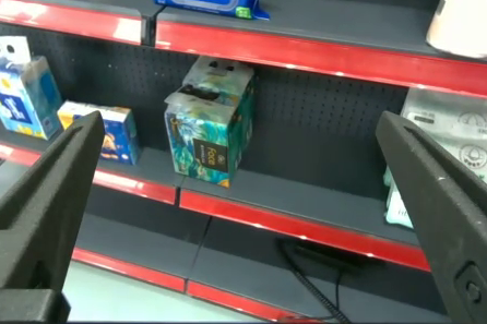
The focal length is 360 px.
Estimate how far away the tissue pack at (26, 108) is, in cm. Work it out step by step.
True size ≈ 17.7 cm
Edge pixels: (8, 60), (38, 136)
Size in the image = √((38 − 8)² + (136 − 60)²) = 82 px
Depth = focal length × true size ÷ size in the image = 360 × 17.7 ÷ 82 = 77.7 cm
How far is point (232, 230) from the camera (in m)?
1.044
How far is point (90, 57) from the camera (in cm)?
95.0
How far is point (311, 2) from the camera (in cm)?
54.4
